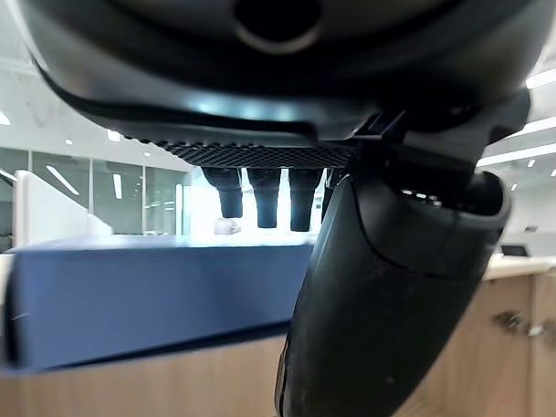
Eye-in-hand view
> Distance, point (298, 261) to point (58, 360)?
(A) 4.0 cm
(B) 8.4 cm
B
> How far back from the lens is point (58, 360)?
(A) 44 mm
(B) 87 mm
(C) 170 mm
B
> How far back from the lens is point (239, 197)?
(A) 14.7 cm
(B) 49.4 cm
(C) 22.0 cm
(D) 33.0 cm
A
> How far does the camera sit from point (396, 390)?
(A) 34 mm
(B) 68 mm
B
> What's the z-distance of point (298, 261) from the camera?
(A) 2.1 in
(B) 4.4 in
B
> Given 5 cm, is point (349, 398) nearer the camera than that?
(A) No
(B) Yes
A
